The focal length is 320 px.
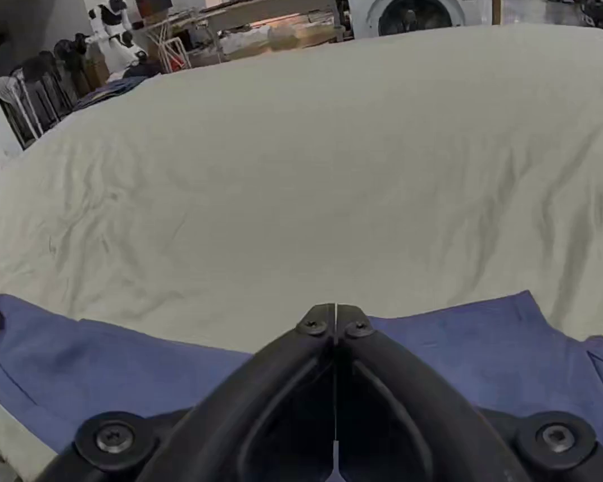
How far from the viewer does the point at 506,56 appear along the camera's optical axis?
1.673 ft

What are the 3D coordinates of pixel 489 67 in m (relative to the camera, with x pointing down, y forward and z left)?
(-0.331, 0.489, -0.374)

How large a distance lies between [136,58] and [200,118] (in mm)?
3599

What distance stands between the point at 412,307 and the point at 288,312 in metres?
0.100

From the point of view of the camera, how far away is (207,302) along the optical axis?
11.45 inches

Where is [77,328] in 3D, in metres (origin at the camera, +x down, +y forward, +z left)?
(0.101, 0.274, 0.226)

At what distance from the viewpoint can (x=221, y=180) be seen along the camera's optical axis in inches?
16.70

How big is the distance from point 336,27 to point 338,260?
163.6 cm

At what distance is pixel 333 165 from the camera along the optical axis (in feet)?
1.275

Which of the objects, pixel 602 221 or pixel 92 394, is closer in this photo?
pixel 92 394

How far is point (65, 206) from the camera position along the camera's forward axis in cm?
47.8

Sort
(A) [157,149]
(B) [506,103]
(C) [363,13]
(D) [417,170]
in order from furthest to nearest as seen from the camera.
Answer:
(C) [363,13]
(A) [157,149]
(B) [506,103]
(D) [417,170]

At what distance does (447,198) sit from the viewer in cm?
30.0

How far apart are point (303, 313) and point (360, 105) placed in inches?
14.81

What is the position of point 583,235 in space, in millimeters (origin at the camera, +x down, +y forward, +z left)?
(11, 215, -251)

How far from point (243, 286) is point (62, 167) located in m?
0.631

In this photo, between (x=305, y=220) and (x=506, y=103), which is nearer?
(x=305, y=220)

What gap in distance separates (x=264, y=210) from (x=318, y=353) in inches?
11.42

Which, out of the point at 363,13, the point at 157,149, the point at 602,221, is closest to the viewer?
the point at 602,221

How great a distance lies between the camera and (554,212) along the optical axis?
0.242 m

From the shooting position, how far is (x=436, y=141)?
0.368 metres

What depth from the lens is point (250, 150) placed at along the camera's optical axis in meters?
0.464
